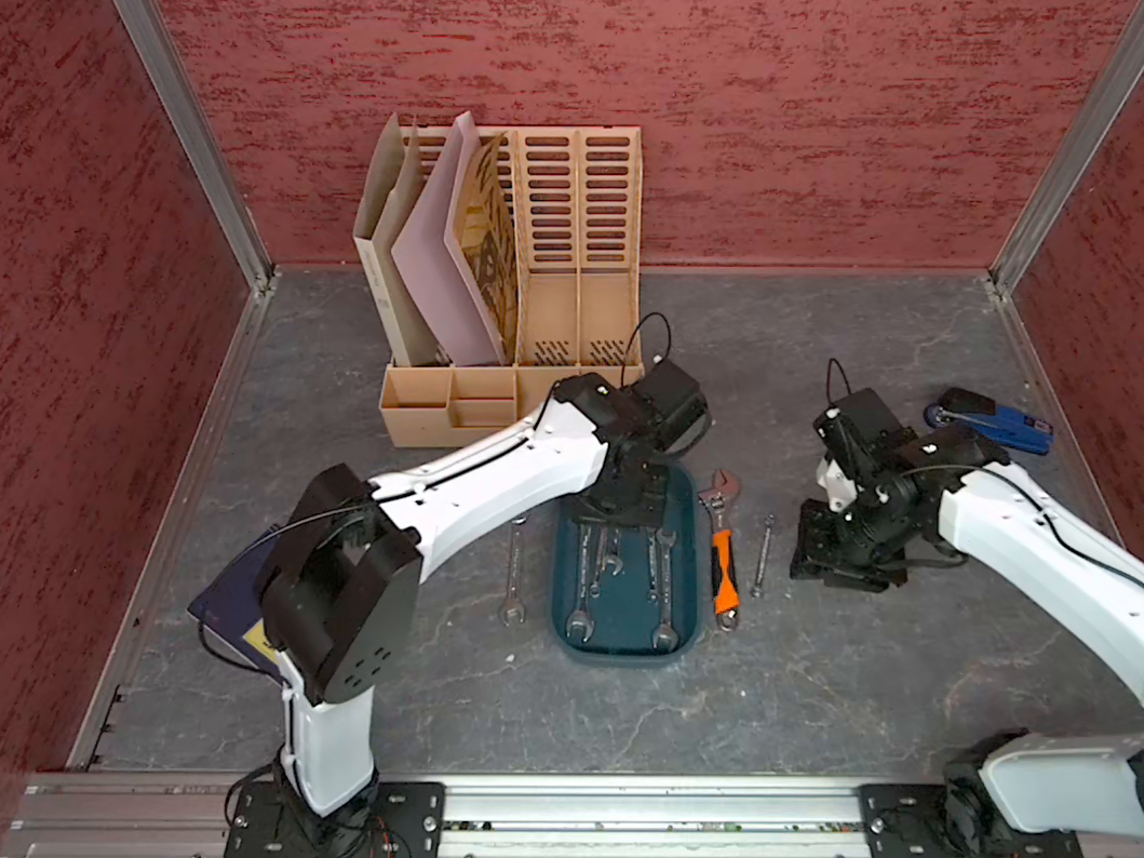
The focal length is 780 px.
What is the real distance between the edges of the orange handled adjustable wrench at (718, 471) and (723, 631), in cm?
19.3
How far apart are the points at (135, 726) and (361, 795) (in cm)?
32.5
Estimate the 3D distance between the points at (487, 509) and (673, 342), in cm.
64.1
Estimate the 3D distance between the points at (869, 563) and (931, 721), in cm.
25.0
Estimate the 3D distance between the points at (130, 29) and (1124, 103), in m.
1.234
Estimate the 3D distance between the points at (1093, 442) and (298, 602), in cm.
103.4
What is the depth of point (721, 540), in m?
0.943
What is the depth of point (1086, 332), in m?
1.084
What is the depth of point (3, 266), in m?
0.740
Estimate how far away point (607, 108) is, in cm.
103.7
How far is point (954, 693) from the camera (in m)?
0.841
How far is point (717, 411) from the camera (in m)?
1.076
